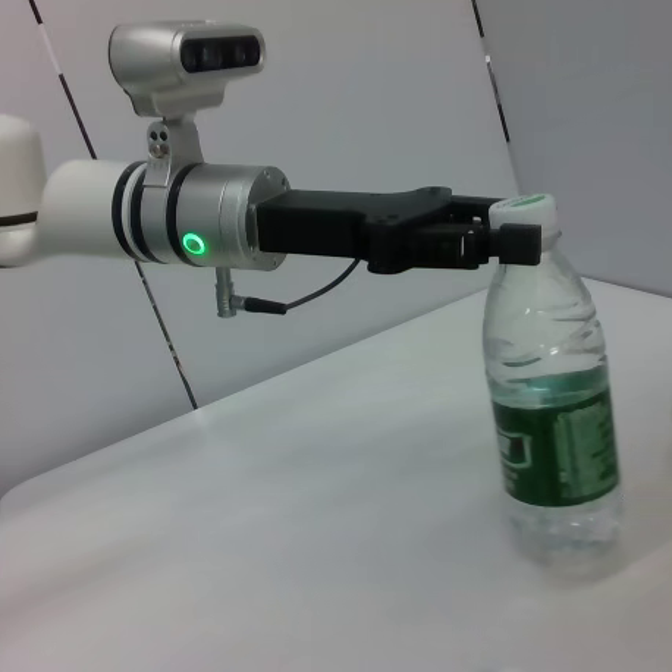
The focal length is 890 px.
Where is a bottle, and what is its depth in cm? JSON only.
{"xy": [542, 333], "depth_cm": 42.6}
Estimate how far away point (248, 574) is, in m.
0.572
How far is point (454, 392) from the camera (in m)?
0.744
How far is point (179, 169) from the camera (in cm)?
47.0
